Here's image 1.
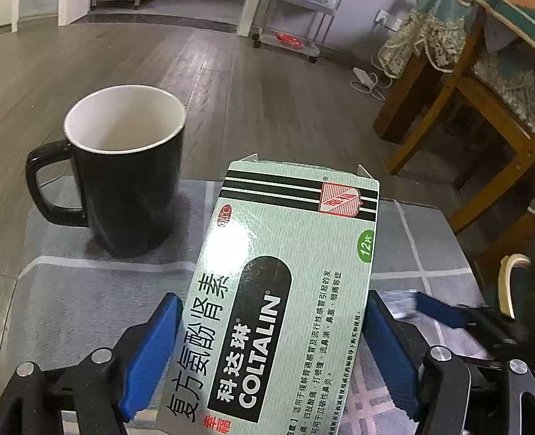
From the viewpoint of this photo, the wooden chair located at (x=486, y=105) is 51.3 cm away.
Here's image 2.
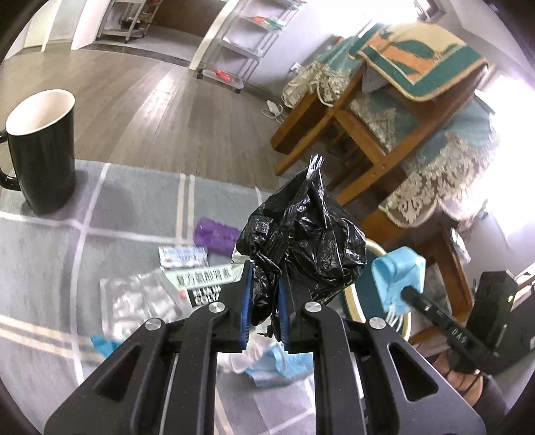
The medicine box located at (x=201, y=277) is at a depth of 20.0 cm.
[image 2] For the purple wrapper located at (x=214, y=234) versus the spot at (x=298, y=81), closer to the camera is the purple wrapper located at (x=214, y=234).
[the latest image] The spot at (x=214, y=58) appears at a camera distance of 113.9 cm.
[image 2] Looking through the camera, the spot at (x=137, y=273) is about 17.7 cm away.
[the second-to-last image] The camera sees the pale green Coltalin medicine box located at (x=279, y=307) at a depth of 10.3 cm.
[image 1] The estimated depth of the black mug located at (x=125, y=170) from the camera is 14.8 cm.
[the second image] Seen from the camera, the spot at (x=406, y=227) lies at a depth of 44.3 cm.
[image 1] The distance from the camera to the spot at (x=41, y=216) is 21.7 cm.
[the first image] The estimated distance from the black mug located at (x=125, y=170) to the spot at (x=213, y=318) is 9.8 cm.
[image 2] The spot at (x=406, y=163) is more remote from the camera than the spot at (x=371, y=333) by 42.4 cm.
